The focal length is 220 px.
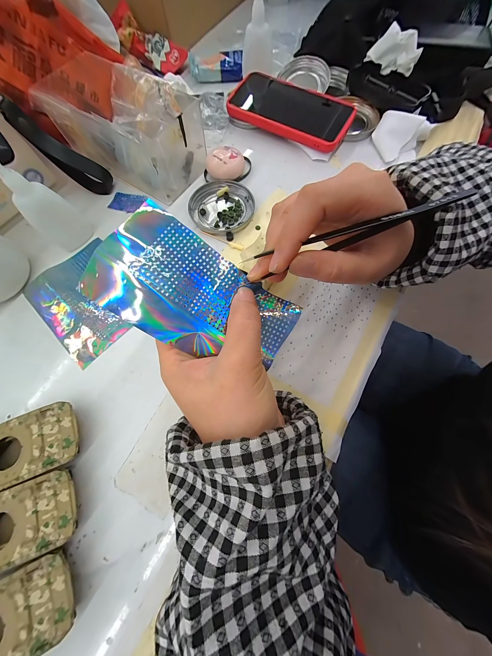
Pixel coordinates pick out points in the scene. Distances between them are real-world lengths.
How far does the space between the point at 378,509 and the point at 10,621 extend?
372 mm

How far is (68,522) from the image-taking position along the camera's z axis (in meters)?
0.164

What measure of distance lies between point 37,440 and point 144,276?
172mm

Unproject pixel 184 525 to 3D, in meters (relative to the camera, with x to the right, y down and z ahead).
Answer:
(-0.031, 0.099, 0.111)

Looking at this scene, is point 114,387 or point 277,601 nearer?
point 277,601

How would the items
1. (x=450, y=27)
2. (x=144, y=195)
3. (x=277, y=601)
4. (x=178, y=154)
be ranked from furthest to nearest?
1. (x=450, y=27)
2. (x=144, y=195)
3. (x=178, y=154)
4. (x=277, y=601)

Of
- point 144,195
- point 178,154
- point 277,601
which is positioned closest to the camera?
point 277,601

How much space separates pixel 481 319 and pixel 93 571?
1.472 meters

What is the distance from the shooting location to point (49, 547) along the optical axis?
15.8 cm

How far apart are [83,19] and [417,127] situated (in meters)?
0.435

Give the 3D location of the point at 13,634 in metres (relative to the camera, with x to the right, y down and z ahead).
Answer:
(-0.152, 0.201, 0.144)

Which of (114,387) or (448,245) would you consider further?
(114,387)

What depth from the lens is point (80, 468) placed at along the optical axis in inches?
7.58

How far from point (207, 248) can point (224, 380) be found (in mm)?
89

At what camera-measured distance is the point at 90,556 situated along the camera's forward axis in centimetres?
17.3

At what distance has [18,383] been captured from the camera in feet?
0.719

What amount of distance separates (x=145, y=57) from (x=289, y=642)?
2.161 ft

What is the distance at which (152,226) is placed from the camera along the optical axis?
136mm

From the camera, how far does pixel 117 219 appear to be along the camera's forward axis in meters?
0.277

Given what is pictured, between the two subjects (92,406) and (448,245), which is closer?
(448,245)

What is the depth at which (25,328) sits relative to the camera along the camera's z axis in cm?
23.7

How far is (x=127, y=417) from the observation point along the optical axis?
0.667 feet

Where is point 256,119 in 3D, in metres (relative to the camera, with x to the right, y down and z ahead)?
(0.014, -0.283, 0.299)
